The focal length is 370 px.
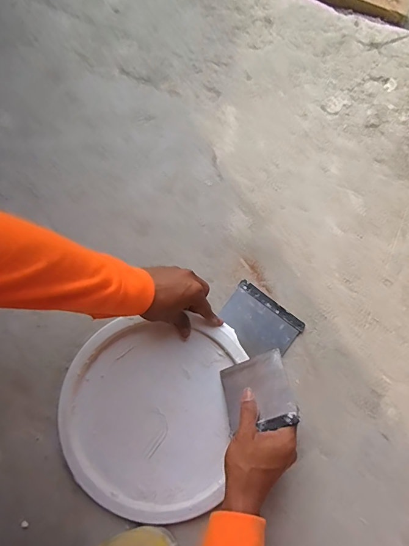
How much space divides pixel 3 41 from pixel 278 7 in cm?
51.0

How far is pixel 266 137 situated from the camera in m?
0.65

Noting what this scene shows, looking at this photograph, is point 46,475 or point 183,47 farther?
point 183,47

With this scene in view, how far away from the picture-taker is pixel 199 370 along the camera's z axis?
56.6 cm

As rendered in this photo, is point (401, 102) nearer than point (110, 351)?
No

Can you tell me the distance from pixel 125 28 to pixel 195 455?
758 mm

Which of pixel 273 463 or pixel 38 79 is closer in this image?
pixel 273 463

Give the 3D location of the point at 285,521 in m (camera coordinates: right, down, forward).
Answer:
(0.120, 0.368, 0.546)

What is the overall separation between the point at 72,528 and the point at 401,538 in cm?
47.9

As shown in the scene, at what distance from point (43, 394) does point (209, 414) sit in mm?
255

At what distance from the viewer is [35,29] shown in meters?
0.67

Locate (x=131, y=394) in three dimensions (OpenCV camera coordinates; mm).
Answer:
(-112, 187, 568)

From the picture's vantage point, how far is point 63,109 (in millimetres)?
649

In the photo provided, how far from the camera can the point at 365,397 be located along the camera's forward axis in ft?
1.89

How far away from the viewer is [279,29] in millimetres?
684

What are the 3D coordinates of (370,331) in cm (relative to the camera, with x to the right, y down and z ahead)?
(26.7, 9.5, 59.3)

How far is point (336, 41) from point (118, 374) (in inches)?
27.72

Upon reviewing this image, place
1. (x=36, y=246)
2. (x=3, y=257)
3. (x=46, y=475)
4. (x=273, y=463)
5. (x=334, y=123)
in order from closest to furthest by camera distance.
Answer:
(x=3, y=257) → (x=36, y=246) → (x=273, y=463) → (x=46, y=475) → (x=334, y=123)

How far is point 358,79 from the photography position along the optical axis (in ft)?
2.19

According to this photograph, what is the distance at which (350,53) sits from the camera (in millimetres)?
676

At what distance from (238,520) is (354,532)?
0.24 meters

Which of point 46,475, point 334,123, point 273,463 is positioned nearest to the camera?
point 273,463

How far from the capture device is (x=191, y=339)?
572 millimetres
